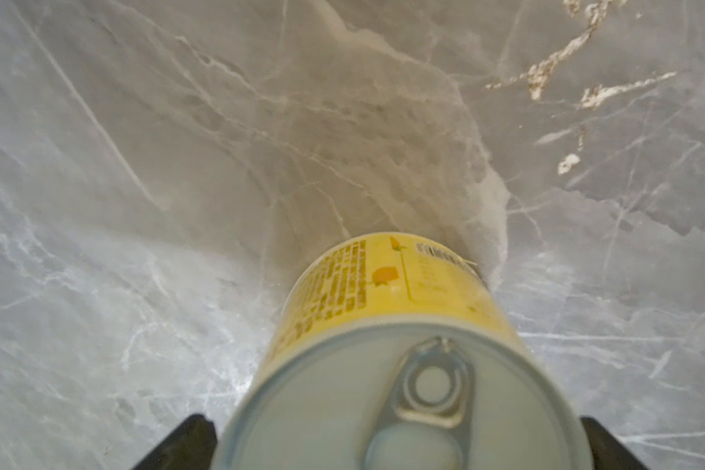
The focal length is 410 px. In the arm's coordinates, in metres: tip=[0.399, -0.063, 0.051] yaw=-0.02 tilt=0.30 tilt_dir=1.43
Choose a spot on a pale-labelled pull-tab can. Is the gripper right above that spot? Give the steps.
Pale-labelled pull-tab can: pixel (420, 434)
Going straight down, the gripper lands at: (384, 439)
Offset right in the picture ≈ 0.007 m
Offset up in the picture ≈ 0.013 m
Picture right, in the arm's axes = (cos(yaw), sin(yaw)) = (cos(-0.02), sin(-0.02)) = (1.000, -0.020)
Picture up, in the arm's axes = (-sin(yaw), cos(yaw)) = (0.020, 1.000)
Move = offset right × picture right + offset up × picture up = 0.007 × (1.000, -0.020) + 0.013 × (0.020, 1.000) = (0.007, 0.013) m
Target = tip + move = (0.399, -0.063) + (0.007, 0.013) = (0.406, -0.050) m
Distance to move = √(0.007² + 0.013²) = 0.015 m
Lined up (within 0.02 m)? 0.015 < 0.02, so yes
